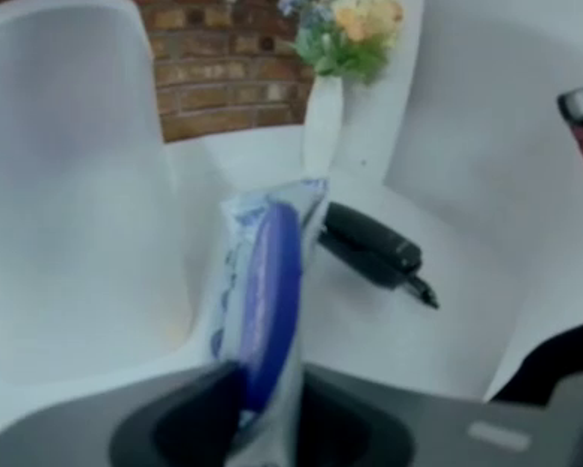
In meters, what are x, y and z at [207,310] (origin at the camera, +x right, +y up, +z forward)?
(-0.085, -0.079, 0.210)

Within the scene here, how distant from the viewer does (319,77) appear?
396mm

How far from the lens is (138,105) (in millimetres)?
83

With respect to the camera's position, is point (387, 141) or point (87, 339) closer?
point (87, 339)

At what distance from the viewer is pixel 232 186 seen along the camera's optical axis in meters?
0.43

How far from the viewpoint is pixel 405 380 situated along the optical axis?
178mm

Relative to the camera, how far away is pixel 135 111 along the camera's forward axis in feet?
0.27

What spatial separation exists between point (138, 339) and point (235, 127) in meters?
0.54

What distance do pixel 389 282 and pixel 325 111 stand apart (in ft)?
1.15

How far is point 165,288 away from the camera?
137mm

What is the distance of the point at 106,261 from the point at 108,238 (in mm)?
14

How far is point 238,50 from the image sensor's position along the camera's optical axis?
1.429 feet

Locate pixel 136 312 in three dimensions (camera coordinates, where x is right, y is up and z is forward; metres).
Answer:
(-0.101, -0.051, 0.121)

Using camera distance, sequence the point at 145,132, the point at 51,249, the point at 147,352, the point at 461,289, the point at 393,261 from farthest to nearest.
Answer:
the point at 461,289 → the point at 393,261 → the point at 147,352 → the point at 145,132 → the point at 51,249

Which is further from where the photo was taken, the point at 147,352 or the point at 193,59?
the point at 193,59

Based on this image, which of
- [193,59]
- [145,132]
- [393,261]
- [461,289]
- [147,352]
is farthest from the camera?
[193,59]

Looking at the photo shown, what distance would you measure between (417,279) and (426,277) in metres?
0.05

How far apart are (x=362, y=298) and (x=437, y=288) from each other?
0.389 ft

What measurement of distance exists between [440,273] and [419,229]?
0.344 ft

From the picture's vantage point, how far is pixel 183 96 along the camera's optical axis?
0.42 metres

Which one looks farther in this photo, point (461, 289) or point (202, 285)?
point (461, 289)

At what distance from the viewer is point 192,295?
0.22 metres

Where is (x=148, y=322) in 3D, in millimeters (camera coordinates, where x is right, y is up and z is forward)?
(-101, -64, 134)
